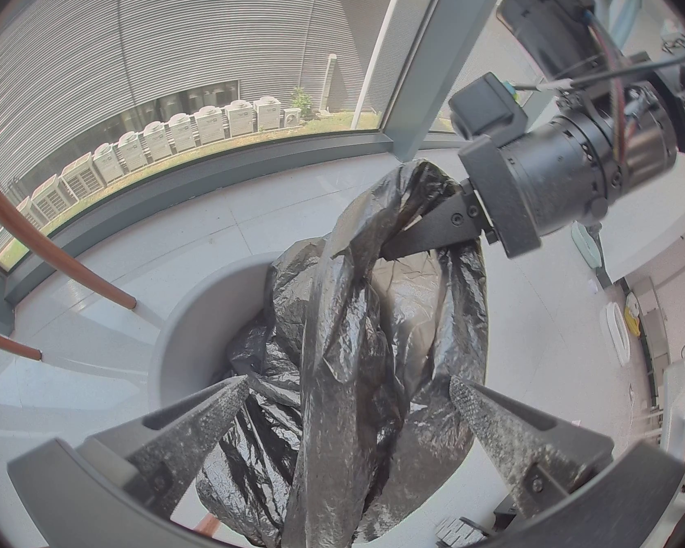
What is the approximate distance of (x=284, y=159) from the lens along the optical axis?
0.560 meters

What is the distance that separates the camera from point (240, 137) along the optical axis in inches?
19.76

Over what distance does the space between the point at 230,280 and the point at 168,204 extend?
1.537 ft

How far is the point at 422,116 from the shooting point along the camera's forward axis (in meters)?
0.603

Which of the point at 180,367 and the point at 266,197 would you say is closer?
the point at 180,367

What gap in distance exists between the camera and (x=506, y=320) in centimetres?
53.1

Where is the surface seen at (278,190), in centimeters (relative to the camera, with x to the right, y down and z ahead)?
(-17.4, -22.8, 54.7)

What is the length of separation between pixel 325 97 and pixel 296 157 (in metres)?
0.215

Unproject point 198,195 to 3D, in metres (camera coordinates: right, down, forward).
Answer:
(-0.378, -0.209, 0.474)

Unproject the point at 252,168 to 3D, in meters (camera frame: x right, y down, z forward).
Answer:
(-0.244, -0.289, 0.519)

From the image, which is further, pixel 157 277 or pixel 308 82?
pixel 308 82

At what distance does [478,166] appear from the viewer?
8.5 cm

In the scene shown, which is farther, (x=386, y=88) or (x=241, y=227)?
(x=386, y=88)

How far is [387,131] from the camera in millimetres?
742

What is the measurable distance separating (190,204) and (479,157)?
0.606m

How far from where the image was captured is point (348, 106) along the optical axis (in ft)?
1.968

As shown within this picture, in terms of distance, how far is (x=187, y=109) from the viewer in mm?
353

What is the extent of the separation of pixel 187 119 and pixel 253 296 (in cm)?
52.1

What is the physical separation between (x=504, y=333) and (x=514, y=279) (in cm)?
23.9

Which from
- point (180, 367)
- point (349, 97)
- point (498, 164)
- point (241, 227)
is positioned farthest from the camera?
point (349, 97)

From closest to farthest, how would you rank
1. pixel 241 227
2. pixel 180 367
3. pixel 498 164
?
pixel 498 164
pixel 180 367
pixel 241 227

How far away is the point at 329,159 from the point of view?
2.131 ft

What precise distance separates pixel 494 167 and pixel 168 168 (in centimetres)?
67.7
